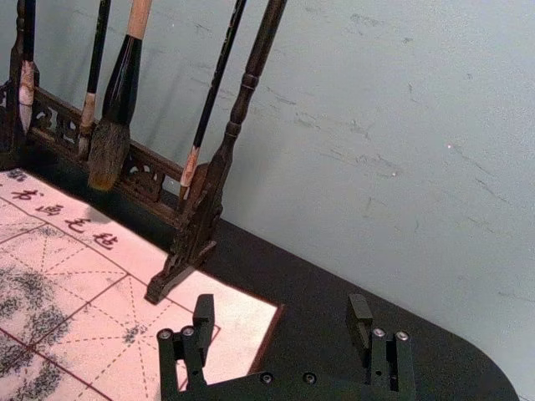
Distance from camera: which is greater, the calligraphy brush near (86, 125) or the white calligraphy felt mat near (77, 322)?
the calligraphy brush
